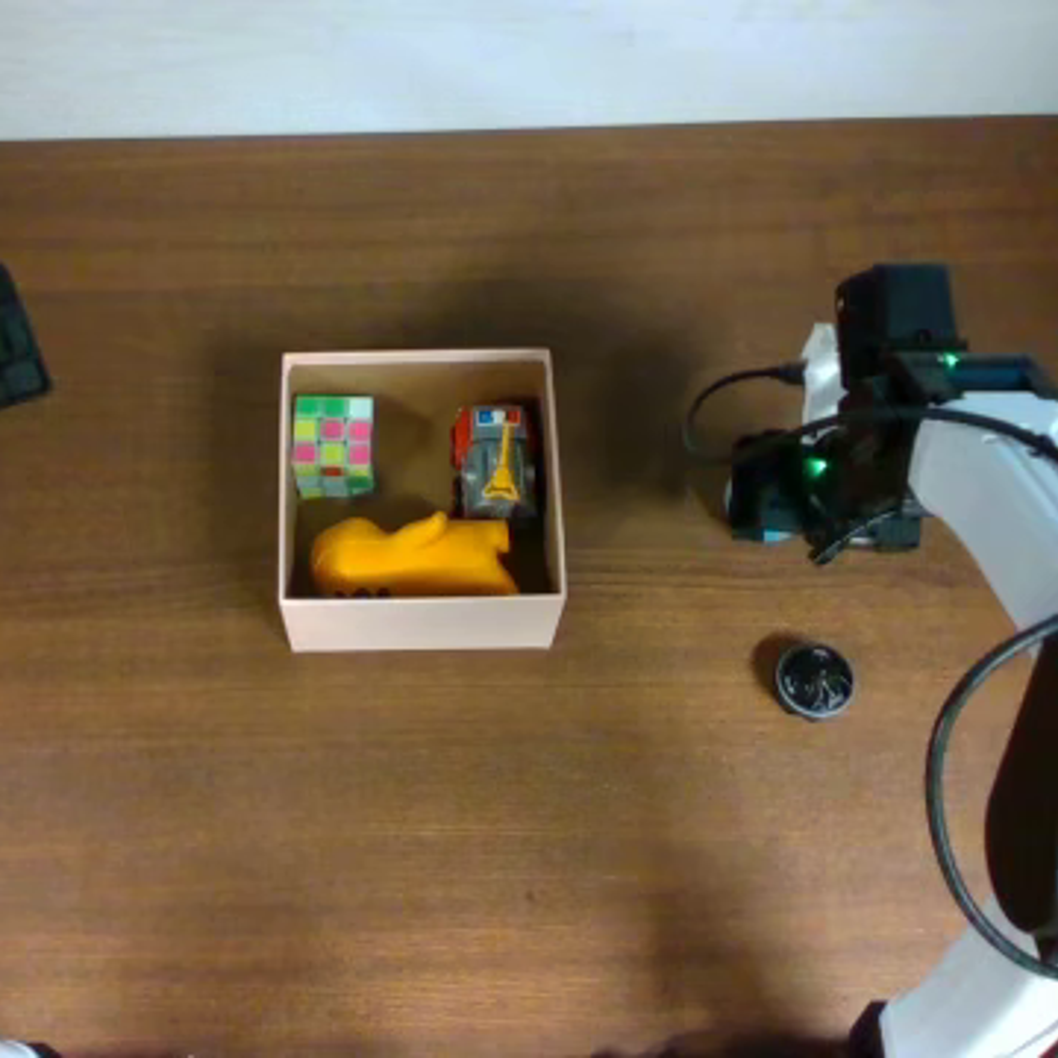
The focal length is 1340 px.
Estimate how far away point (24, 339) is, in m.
0.648
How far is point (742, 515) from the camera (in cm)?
85.6
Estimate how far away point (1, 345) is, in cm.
64.5
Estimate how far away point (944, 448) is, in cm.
63.1
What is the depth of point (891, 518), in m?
0.836
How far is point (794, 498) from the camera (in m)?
0.833
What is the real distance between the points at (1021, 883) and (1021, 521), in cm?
15.0
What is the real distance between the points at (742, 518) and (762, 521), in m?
0.028
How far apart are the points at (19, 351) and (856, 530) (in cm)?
50.9
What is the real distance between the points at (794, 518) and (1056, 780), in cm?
36.0
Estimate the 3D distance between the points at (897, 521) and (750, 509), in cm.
8.9
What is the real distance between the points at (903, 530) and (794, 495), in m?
0.072
